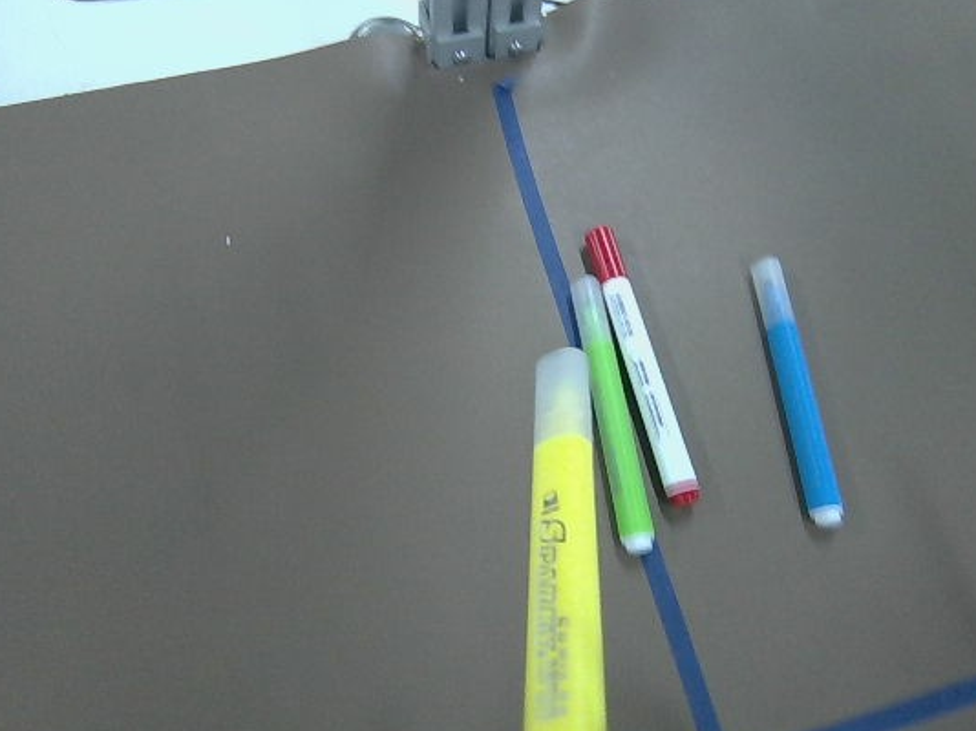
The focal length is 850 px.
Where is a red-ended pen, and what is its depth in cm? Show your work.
Location: (644, 373)
Endpoints: (595, 229), (687, 503)
Apparent size = sqrt((687 - 595)^2 + (503 - 229)^2) = 289 px
Real size ≈ 14.7 cm
Distance = focal length * real size / apparent size = 850 * 14.7 / 289 = 43.2 cm
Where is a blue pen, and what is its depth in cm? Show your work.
Location: (799, 401)
Endpoints: (762, 258), (830, 527)
Apparent size = sqrt((830 - 762)^2 + (527 - 258)^2) = 277 px
Real size ≈ 14.1 cm
Distance = focal length * real size / apparent size = 850 * 14.1 / 277 = 43.3 cm
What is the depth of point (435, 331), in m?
0.427
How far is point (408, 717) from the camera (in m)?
0.356
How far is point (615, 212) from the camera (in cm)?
46.1
